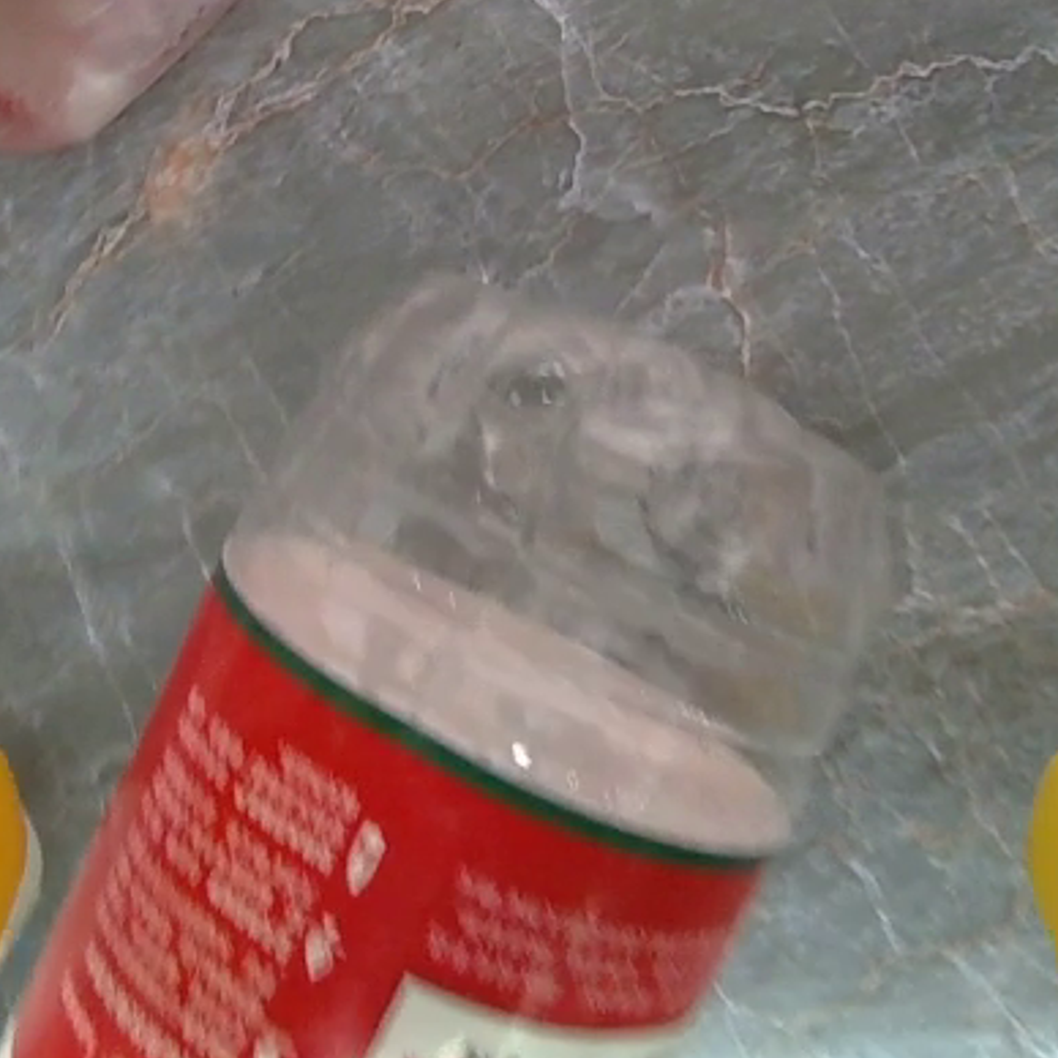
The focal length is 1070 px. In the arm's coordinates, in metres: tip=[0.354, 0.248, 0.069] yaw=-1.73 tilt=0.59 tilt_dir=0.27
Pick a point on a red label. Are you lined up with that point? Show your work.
Red label: at (306, 876)
Going straight down, the gripper lands at: (525, 798)
Gap right in the image ≈ -0.017 m
Gap up in the image ≈ -0.006 m
Image right, in the arm's axes = (cos(yaw), sin(yaw)) = (cos(-1.73), sin(-1.73)) = (-0.159, -0.987)
Image up, in the arm's axes = (-sin(yaw), cos(yaw)) = (0.987, -0.159)
Move = gap right × image right + gap up × image up = -0.017 × (-0.159, -0.987) + (-0.006) × (0.987, -0.159) = (-0.003, 0.018) m
Target = tip + move = (0.354, 0.248) + (-0.003, 0.018) = (0.351, 0.266) m
Length of the move = √((-0.003)² + 0.018²) = 0.018 m
Lined up (within 0.02 m)? 0.018 < 0.02, so yes
